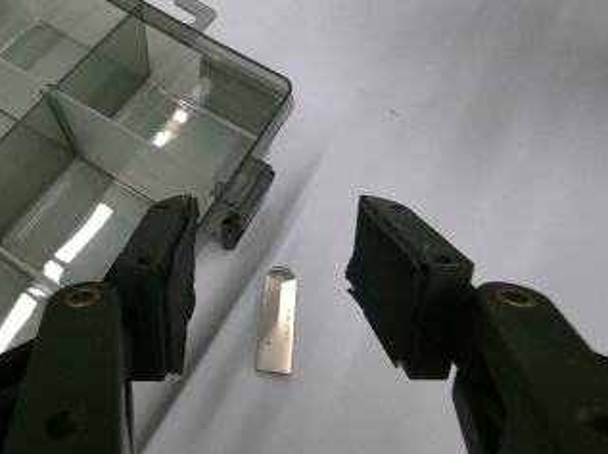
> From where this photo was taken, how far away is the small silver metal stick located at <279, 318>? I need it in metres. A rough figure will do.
about 0.15 metres
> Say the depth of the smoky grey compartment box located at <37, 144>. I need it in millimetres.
about 140 millimetres
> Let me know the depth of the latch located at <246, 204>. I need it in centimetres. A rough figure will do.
about 14 centimetres
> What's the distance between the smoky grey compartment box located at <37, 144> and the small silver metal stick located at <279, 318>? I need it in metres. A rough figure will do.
about 0.10 metres
